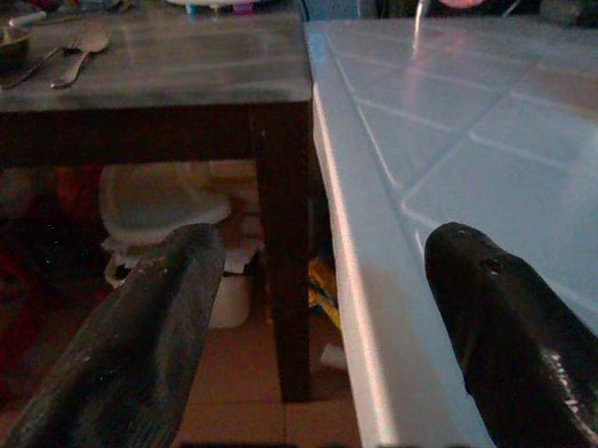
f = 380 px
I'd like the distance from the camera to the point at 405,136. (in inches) 10.4 in.
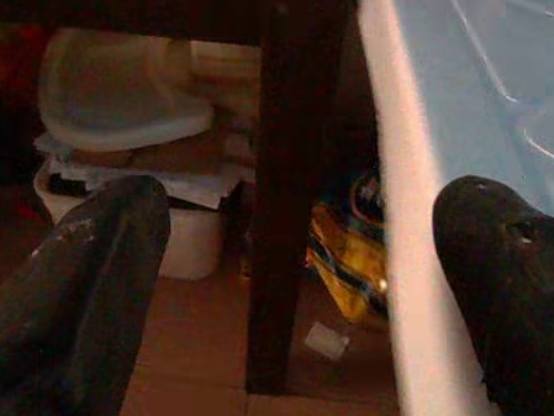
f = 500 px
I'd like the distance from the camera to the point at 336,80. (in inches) 14.8 in.
